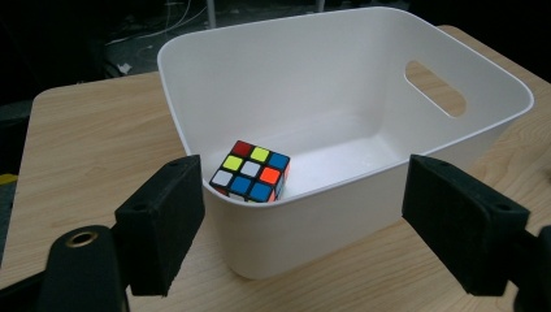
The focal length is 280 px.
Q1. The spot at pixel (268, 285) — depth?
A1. about 0.255 meters

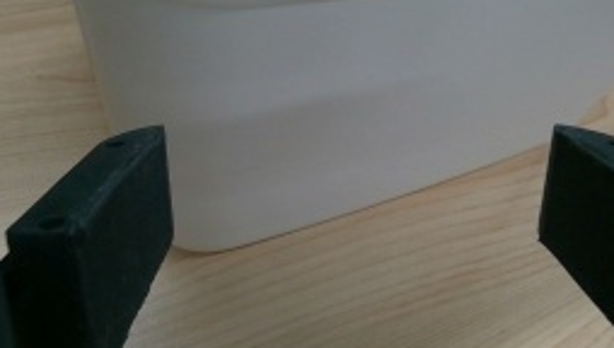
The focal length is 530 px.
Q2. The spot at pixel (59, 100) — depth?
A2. about 0.265 meters

